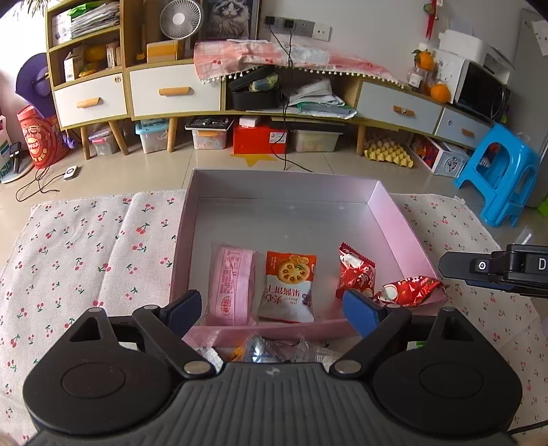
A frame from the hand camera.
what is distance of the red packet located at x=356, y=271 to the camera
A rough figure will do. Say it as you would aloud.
Nine inches
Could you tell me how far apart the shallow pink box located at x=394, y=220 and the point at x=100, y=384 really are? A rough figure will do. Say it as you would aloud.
Thirteen inches
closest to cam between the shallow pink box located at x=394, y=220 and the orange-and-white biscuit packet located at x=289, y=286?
The orange-and-white biscuit packet
